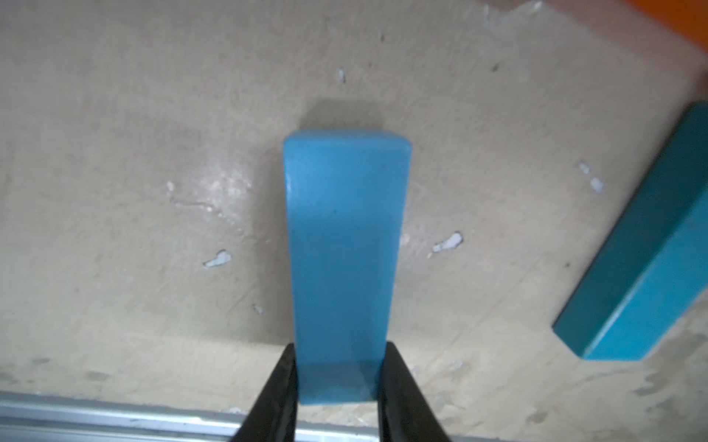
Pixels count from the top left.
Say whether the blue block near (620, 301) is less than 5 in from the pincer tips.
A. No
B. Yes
B.
